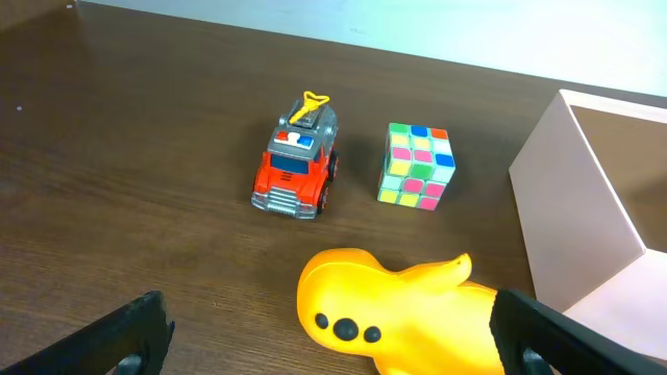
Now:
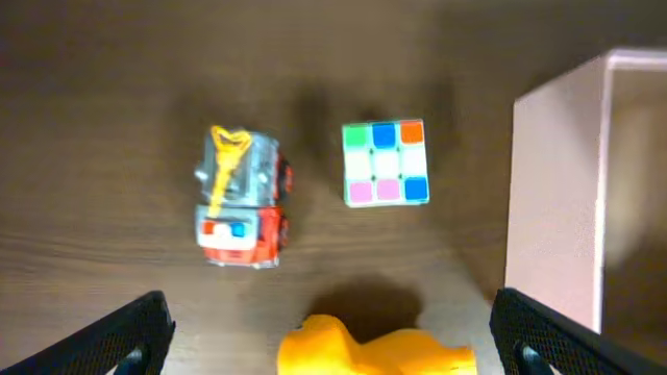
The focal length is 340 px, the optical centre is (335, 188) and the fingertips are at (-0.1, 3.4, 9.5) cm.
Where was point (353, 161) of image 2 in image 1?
[397, 139]
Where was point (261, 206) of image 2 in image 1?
[323, 143]
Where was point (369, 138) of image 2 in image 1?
[409, 130]
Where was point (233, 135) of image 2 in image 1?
[317, 96]
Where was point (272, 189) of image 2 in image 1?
[331, 145]
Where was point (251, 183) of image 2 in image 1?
[321, 124]
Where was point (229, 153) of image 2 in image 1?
[312, 102]
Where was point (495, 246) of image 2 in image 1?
[515, 259]
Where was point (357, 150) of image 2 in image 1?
[400, 134]
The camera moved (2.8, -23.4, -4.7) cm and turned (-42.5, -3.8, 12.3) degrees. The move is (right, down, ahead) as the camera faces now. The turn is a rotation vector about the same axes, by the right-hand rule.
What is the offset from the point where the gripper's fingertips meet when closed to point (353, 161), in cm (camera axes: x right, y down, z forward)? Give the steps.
Same point in image 1: (397, 139)
Lens distortion: small
Corrected for the turn = (397, 139) rotated by (42.5, 3.8, -12.3) degrees = (407, -259)
Parallax in y = -259 - 161 = -420 px
Pixels from centre = -259 - 188 = -447 px
Depth = (focal length * move down - pixels from centre * move ahead) / parallax = (340 * (-23.4) - (-447) * (-4.7)) / (-420) = (-7956 - 2100.9) / (-420) = -10056.9 / (-420) = 23.9 cm
Right of the camera = (x - centre x) * depth / focal length = (353 - 335) * 23.9 / 340 = 1.3 cm
Down from the camera = (y - centre y) * depth / focal length = (161 - 188) * 23.9 / 340 = -1.9 cm
From the fingertips = (right, down, depth) - fingertips = (1.3, -1.9, 23.9) - (-0.1, 3.4, 9.5) = (1.4, -5.3, 14.4) cm
Between the fingers? no
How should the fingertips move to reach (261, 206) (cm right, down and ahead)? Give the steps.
Same point in image 1: (323, 143)
Lens distortion: small
Corrected for the turn = (323, 143) rotated by (42.5, 3.8, -12.3) degrees = (294, -210)
Parallax in y = -210 - 206 = -416 px
Pixels from centre = -210 - 188 = -398 px
Depth = (focal length * move down - pixels from centre * move ahead) / parallax = (340 * (-23.4) - (-398) * (-4.7)) / (-416) = (-7956 - 1870.6) / (-416) = -9826.6 / (-416) = 23.6 cm
Right of the camera = (x - centre x) * depth / focal length = (261 - 335) * 23.6 / 340 = -5.1 cm
Down from the camera = (y - centre y) * depth / focal length = (206 - 188) * 23.6 / 340 = 1.2 cm
From the fingertips = (right, down, depth) - fingertips = (-5.1, 1.2, 23.6) - (-0.1, 3.4, 9.5) = (-5.0, -2.2, 14.1) cm
Between the fingers? no
